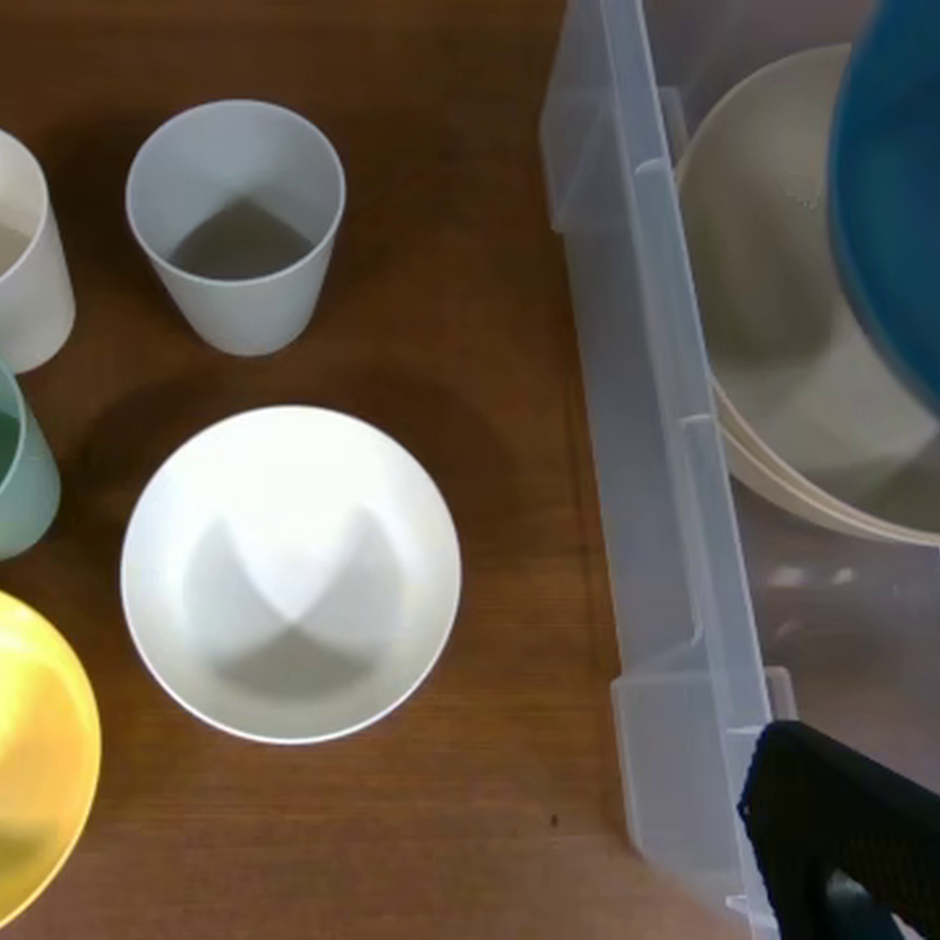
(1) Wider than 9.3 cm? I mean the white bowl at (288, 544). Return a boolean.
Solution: True
